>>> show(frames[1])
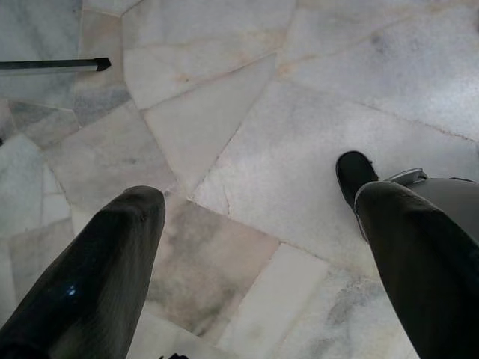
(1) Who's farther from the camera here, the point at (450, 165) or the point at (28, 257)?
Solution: the point at (28, 257)
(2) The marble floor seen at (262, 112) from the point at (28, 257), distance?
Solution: about 779 millimetres
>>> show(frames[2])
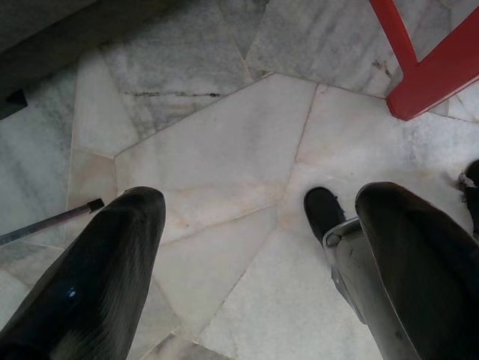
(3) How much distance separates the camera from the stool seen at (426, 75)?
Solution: about 459 millimetres
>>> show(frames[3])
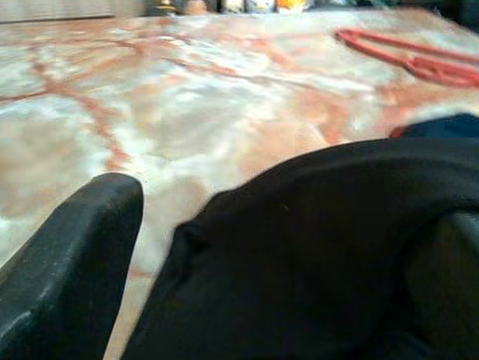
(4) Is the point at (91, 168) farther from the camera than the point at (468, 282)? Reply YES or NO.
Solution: YES
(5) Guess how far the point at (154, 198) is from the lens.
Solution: about 279 millimetres
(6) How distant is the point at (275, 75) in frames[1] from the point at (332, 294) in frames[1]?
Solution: about 472 millimetres
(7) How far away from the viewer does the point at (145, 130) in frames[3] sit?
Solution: about 360 millimetres
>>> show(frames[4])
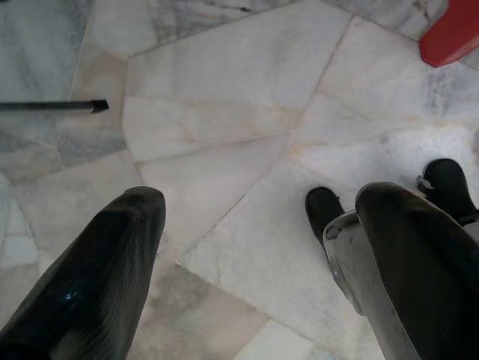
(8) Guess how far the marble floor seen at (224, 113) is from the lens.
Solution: about 646 millimetres
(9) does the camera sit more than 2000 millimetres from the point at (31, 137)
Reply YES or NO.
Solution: NO
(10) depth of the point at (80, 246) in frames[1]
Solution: about 61 millimetres
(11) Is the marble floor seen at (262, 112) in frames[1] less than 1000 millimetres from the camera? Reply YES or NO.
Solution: YES
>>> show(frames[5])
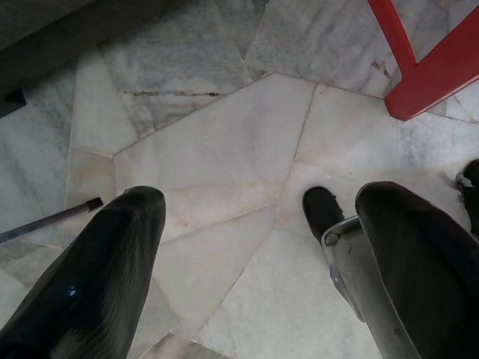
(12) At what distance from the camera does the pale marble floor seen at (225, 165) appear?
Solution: about 663 millimetres
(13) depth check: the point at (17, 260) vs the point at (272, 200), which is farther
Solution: the point at (17, 260)
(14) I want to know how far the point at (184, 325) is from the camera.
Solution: about 694 millimetres
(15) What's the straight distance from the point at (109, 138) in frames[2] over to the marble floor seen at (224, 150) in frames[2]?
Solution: about 277 millimetres
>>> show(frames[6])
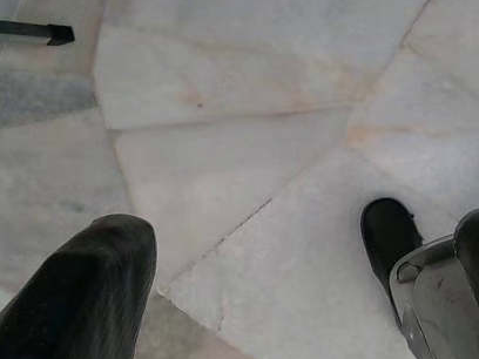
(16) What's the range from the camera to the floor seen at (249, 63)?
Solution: about 652 millimetres
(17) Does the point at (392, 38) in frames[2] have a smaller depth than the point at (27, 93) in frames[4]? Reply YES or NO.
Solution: YES
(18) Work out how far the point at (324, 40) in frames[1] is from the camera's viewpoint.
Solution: about 605 millimetres
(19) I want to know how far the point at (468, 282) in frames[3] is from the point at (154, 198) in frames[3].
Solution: about 234 millimetres
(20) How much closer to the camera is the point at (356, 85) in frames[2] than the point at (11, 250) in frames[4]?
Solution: 119 millimetres
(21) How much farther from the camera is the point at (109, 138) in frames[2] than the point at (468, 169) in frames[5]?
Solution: 113 millimetres
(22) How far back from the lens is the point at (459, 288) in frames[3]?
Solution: about 71 millimetres
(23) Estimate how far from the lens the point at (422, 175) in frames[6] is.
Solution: about 607 millimetres
